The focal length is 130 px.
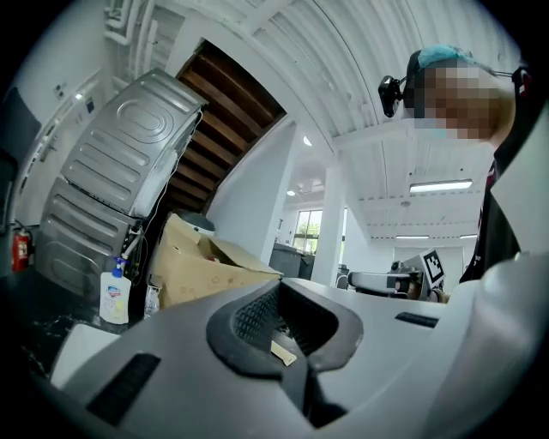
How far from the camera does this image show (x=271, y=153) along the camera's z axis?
1.431 meters

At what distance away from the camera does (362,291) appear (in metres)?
0.176

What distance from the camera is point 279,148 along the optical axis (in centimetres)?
134.7

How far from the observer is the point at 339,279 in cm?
232.0

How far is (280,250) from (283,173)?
0.713 metres

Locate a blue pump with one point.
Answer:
[118, 272]

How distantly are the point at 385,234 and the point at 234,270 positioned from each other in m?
5.900

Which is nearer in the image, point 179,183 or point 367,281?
point 367,281

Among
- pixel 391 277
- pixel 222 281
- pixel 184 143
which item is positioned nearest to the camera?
pixel 391 277

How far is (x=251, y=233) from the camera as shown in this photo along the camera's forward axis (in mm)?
1074

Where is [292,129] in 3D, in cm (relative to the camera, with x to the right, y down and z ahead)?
(19.9, -104.6, 134.5)

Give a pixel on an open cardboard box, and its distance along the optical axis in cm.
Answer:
(214,270), 44.4 cm

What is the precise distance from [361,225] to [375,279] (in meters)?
4.235

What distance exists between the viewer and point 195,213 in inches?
47.43

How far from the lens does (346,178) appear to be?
80.24 inches

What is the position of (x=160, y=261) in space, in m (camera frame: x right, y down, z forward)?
(-0.454, 0.172, 0.397)

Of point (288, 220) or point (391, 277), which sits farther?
point (288, 220)

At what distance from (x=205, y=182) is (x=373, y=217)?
438.5cm

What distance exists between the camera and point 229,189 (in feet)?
6.241
